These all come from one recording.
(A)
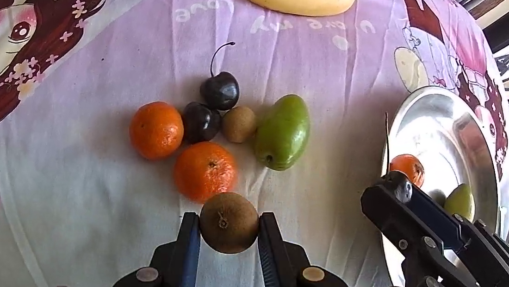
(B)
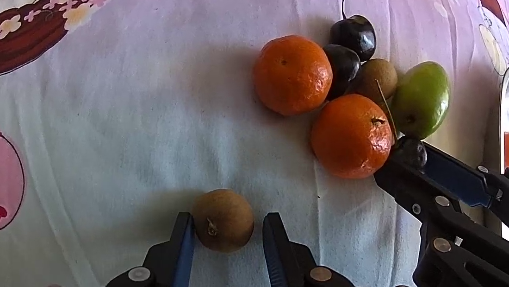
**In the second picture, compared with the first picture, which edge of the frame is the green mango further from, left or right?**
left

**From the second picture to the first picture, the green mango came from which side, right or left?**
right

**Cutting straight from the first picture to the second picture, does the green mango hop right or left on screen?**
right

